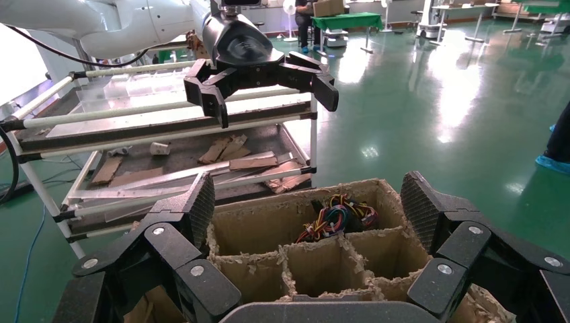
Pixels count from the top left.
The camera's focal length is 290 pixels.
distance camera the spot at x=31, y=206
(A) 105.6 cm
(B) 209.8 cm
(B) 209.8 cm

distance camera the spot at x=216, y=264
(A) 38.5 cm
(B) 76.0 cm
(A) 38.5 cm

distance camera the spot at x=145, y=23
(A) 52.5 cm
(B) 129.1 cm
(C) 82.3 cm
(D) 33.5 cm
(A) 52.5 cm

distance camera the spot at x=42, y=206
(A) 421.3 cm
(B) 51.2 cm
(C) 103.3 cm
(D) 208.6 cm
(D) 208.6 cm

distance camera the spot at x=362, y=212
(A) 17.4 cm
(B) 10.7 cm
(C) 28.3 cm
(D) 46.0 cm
(D) 46.0 cm

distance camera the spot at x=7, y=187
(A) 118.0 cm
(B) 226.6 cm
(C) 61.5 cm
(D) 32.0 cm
(B) 226.6 cm

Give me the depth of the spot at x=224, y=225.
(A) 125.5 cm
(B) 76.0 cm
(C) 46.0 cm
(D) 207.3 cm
(C) 46.0 cm

